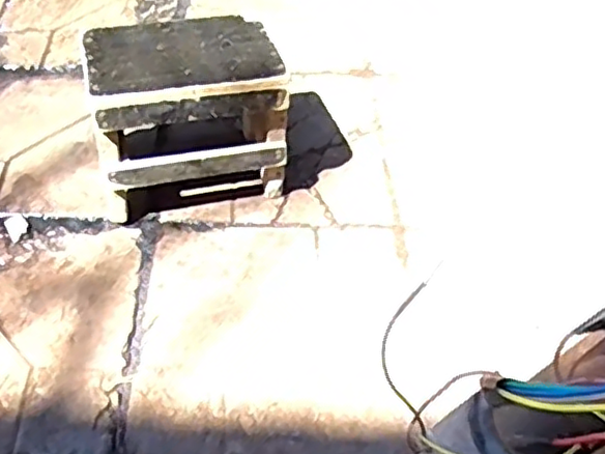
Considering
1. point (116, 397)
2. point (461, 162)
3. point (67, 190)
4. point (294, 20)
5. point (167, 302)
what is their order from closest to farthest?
point (116, 397) < point (167, 302) < point (67, 190) < point (461, 162) < point (294, 20)

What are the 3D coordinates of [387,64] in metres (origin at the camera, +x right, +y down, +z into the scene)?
(0.182, -0.347, 1.458)

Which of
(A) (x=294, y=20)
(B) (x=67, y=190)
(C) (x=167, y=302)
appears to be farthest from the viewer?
(A) (x=294, y=20)

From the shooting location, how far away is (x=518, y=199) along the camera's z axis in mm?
1227

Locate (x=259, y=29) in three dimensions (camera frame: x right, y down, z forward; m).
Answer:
(-0.070, -0.324, 1.094)

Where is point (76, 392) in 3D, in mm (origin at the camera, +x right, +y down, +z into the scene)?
(-309, 226, 921)

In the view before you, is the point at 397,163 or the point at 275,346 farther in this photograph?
the point at 397,163

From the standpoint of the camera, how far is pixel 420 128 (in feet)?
4.342

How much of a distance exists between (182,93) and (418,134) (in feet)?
1.738

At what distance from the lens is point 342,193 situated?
120.6 centimetres

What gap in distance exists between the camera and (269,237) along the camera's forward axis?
3.725 ft

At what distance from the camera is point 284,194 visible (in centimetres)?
118.7

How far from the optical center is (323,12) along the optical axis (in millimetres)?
1577

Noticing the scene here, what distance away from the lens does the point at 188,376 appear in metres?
0.950

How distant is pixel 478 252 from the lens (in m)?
1.142

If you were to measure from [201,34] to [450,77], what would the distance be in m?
0.619

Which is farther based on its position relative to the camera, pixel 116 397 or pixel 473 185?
pixel 473 185

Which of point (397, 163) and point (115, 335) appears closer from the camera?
point (115, 335)

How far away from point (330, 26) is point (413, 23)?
0.199m

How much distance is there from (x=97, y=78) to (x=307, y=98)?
511 mm

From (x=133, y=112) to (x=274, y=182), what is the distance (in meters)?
0.311

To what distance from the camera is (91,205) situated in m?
1.138

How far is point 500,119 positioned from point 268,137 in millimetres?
536
